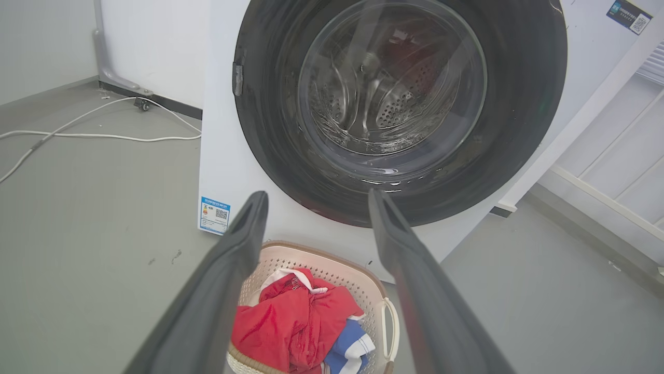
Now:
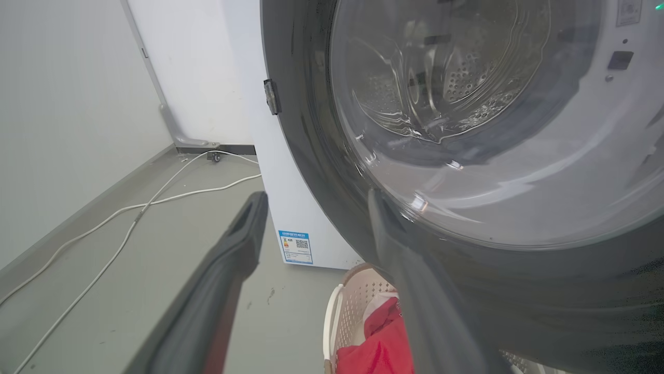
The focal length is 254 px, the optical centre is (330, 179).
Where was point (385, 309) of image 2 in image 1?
[282, 282]
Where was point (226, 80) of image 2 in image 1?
[182, 32]
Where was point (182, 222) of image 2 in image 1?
[90, 164]
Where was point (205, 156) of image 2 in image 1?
[133, 101]
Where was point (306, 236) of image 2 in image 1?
[228, 207]
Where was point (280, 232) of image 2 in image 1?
[202, 199]
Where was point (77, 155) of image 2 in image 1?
out of view
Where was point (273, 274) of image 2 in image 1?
[183, 237]
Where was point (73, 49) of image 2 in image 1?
out of view
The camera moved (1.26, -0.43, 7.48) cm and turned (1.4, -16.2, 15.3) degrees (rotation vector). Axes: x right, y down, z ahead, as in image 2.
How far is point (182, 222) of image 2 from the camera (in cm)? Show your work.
Match in image 1: (90, 164)
Lens distortion: too large to triangulate
Depth ≈ 82.9 cm
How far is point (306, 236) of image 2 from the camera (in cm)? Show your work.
Match in image 1: (228, 207)
Lens distortion: small
With the camera's turn undone = (228, 207) rotated by (-1.4, 16.2, -15.3) degrees = (315, 227)
Parallax in x = 315 − 306 = 9 px, too small to triangulate
Depth ≈ 55.1 cm
